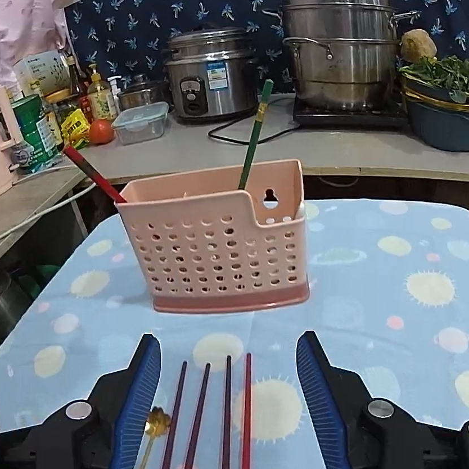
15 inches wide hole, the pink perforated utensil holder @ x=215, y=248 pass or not Yep
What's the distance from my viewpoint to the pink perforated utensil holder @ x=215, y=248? Approx. 13.6 inches
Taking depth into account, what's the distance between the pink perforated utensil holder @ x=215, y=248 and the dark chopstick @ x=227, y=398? Approx. 5.7 inches
